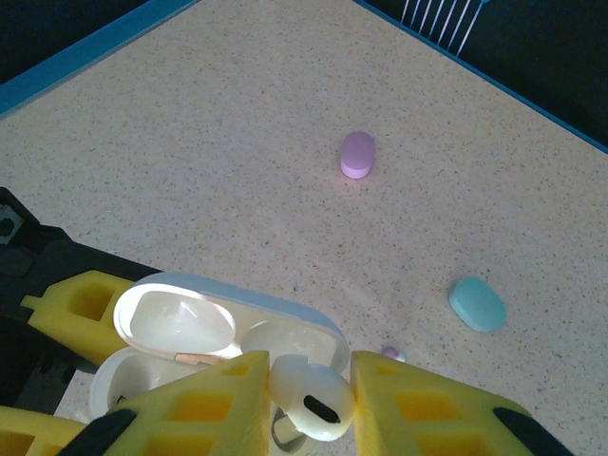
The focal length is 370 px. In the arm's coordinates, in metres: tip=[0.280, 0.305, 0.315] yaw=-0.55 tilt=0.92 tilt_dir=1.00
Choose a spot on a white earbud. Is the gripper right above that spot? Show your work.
White earbud: pixel (313, 388)
Spot straight below the gripper: (310, 369)
Error right in the image ≈ 0.000 m
Error up in the image ≈ -0.004 m
Image right, in the arm's axes = (cos(yaw), sin(yaw)) = (cos(-0.55), sin(-0.55)) = (0.853, -0.523)
Image up, in the arm's axes = (-sin(yaw), cos(yaw)) = (0.523, 0.853)
Move = error right × image right + error up × image up = 0.000 × (0.853, -0.523) + (-0.004) × (0.523, 0.853) = (-0.002, -0.003) m
Target = tip + move = (0.280, 0.305) + (-0.002, -0.003) = (0.278, 0.302) m
Length of the move = √((-0.002)² + (-0.003)²) = 0.004 m
Lined up (within 0.02 m)? 0.004 < 0.02, so yes
